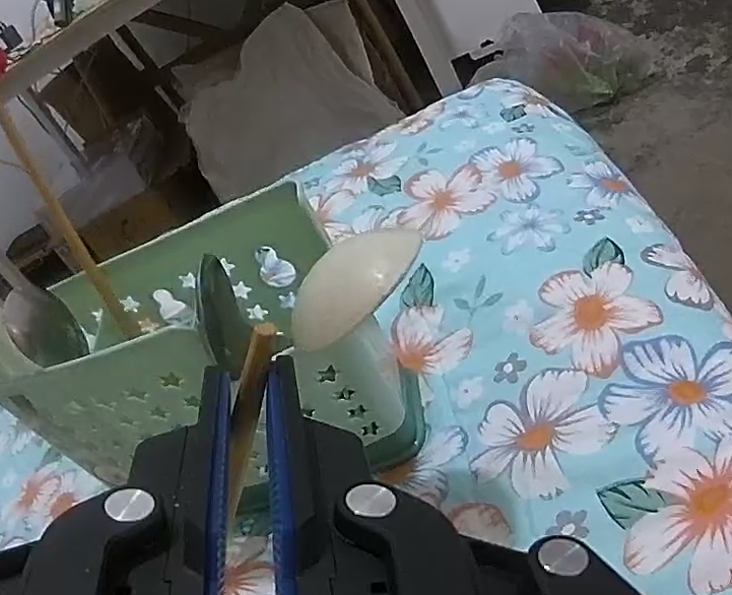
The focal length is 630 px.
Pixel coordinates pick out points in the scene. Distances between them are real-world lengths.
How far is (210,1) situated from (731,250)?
1.711 metres

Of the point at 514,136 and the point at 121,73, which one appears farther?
the point at 121,73

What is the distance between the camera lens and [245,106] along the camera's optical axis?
4.859 ft

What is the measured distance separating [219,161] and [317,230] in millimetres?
1280

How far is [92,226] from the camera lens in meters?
1.406

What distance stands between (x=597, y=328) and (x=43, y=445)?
15.86 inches

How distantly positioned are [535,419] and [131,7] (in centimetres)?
97.2

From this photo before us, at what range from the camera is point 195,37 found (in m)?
1.905

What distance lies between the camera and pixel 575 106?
1.361 m

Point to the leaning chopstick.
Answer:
(58, 211)

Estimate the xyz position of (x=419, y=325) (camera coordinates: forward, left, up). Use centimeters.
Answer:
(36.8, -3.2, -1.7)

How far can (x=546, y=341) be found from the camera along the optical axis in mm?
313

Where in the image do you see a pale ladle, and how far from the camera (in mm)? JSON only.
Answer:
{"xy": [355, 287], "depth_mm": 195}

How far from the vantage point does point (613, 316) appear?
30.0cm

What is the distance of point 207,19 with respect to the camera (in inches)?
74.31

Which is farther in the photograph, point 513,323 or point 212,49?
point 212,49

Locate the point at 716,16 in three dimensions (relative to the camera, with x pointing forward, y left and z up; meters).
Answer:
(1.374, -0.987, 0.700)

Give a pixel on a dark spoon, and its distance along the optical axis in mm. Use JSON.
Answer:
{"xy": [220, 303], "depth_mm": 233}

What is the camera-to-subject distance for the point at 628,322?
0.293 metres

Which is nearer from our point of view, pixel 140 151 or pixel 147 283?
pixel 147 283
